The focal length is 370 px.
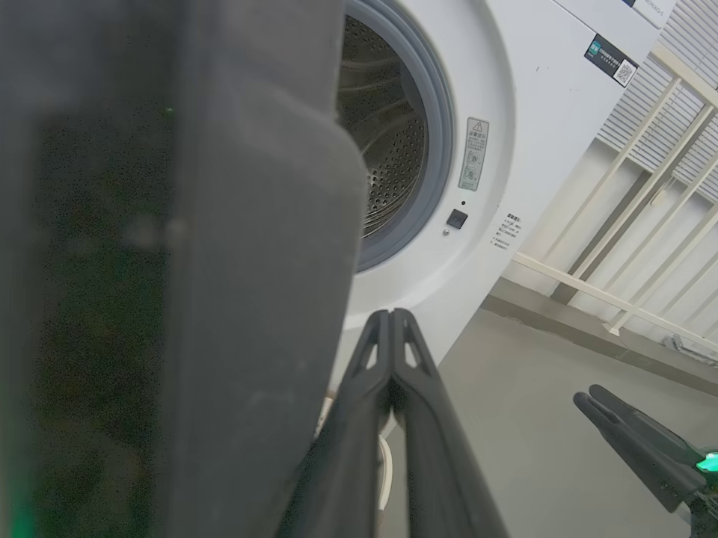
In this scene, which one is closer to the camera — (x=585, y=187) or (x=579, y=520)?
(x=579, y=520)

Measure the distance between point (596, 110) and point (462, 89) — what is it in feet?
0.51

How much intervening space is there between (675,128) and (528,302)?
0.80 metres

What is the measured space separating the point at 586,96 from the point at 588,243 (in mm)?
1238

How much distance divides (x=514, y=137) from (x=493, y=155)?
1.20 inches

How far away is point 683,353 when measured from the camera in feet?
4.95

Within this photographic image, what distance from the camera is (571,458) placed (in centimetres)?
85.7

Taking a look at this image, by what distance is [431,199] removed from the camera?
443 mm

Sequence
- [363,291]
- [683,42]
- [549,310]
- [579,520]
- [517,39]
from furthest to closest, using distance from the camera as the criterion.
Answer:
[549,310], [683,42], [579,520], [363,291], [517,39]

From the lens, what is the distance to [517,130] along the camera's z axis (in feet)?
1.27

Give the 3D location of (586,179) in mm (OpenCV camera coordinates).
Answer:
(861, -337, 1295)

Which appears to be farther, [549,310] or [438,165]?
[549,310]

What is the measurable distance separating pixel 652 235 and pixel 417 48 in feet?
4.56

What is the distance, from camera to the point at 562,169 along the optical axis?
408 mm

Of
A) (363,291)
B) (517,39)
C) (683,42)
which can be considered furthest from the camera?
(683,42)

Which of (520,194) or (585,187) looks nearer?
(520,194)

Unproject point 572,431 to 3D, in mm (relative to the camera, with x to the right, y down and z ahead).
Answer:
(582, 446, 947)

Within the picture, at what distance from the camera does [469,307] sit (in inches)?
19.90

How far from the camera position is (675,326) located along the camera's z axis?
1.44 metres

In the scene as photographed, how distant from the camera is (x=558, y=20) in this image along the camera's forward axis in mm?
338

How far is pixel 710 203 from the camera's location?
1203mm

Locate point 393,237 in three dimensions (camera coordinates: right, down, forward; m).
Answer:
(0.046, -0.041, 0.475)

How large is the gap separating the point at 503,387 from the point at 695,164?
1049 mm
